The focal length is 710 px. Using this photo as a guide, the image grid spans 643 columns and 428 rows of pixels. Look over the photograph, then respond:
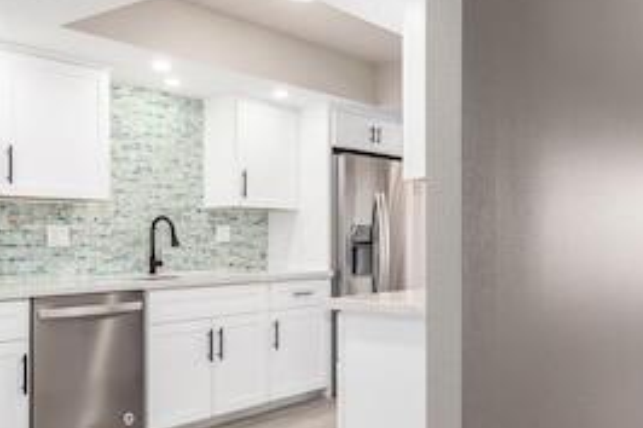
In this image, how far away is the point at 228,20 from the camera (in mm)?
4366

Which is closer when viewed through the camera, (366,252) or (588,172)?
(588,172)

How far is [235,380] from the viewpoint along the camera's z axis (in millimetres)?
4403

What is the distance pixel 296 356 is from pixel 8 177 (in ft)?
6.69

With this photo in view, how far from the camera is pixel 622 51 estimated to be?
309 centimetres

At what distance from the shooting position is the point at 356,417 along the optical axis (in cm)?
266

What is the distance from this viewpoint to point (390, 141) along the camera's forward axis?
575cm

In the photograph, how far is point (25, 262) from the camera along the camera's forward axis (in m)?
4.23

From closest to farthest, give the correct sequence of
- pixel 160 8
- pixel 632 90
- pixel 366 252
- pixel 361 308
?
pixel 361 308 → pixel 632 90 → pixel 160 8 → pixel 366 252

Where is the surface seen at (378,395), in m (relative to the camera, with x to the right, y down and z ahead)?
(0.22, 0.66, 2.58)

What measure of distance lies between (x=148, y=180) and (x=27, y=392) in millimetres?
1663

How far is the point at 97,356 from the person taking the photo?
380 centimetres

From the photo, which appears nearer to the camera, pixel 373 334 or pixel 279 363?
pixel 373 334

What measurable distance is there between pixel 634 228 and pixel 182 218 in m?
2.99

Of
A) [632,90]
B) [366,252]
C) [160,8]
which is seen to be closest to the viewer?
[632,90]

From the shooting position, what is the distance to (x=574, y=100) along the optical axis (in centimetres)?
267

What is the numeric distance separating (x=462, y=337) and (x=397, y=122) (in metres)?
3.96

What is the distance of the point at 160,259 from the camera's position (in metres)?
4.85

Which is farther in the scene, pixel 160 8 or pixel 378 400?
pixel 160 8

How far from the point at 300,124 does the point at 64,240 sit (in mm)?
1836

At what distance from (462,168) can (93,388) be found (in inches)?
99.7

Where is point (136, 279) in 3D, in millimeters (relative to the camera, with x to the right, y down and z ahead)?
(-1041, 382, 4269)

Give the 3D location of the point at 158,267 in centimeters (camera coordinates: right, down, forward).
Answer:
(-103, 35, 477)
